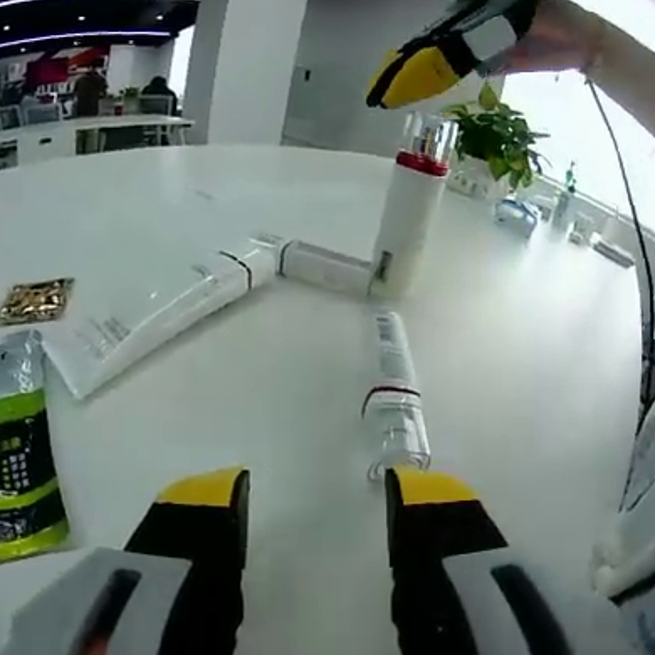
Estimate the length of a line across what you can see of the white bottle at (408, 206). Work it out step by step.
Real span ≈ 4.1 cm
Opposite edges: (386, 201), (434, 213)
Span in the image = √((434 − 386)² + (213 − 201)²) = 49 px
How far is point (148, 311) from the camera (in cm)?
21.2
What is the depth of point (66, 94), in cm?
281.1
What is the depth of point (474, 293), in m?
0.361
